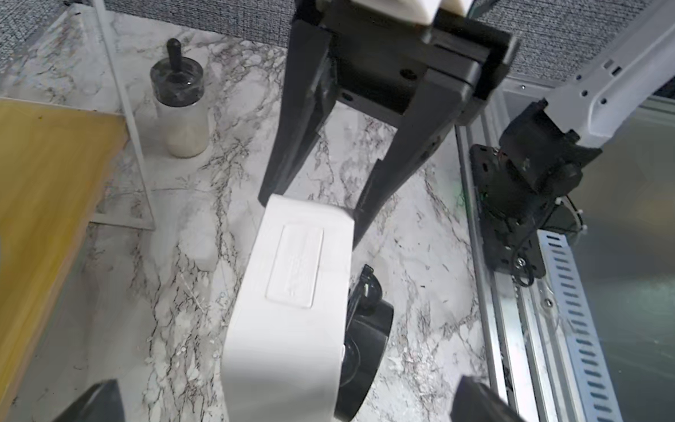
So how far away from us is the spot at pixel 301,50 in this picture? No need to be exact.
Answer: Estimated at 18cm.
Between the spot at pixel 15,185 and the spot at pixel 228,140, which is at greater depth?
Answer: My answer is the spot at pixel 228,140.
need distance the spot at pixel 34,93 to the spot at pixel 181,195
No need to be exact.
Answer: Estimated: 27cm.
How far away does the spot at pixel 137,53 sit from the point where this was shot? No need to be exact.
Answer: It's 57cm away.
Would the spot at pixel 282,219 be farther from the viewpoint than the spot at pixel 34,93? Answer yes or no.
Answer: no
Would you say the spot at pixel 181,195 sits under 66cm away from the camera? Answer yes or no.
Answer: yes
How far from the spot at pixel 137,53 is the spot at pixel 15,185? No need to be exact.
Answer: roughly 41cm
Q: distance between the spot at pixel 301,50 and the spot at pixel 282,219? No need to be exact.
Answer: Around 8cm.
